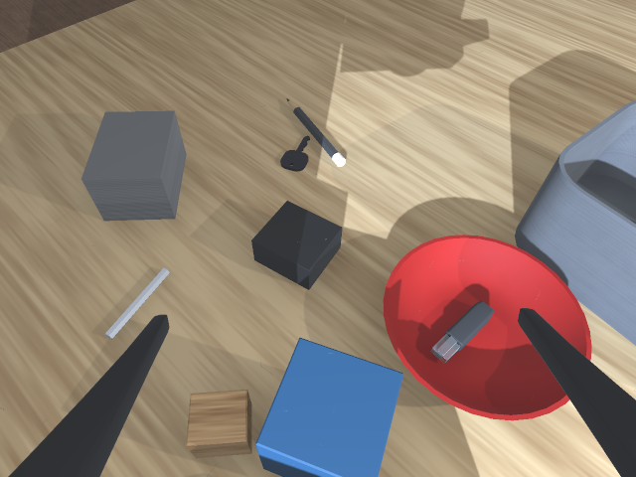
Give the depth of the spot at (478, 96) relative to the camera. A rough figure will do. ~49 centimeters
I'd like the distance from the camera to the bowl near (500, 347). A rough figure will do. ~31 centimeters
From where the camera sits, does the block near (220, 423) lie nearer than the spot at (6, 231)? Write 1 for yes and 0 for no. 1
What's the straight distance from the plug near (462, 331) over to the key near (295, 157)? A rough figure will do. ~22 centimeters
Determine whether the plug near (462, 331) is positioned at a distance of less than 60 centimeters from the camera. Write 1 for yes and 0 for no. 1
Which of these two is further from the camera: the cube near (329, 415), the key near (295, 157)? the key
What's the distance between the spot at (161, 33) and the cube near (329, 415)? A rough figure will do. ~51 centimeters
